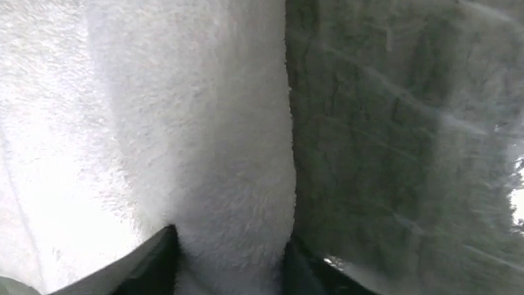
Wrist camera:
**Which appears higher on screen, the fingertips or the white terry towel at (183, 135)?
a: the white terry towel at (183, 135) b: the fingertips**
a: the white terry towel at (183, 135)

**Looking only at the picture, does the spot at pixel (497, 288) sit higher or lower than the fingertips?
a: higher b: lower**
b: lower

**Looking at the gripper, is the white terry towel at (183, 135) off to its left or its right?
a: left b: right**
a: left

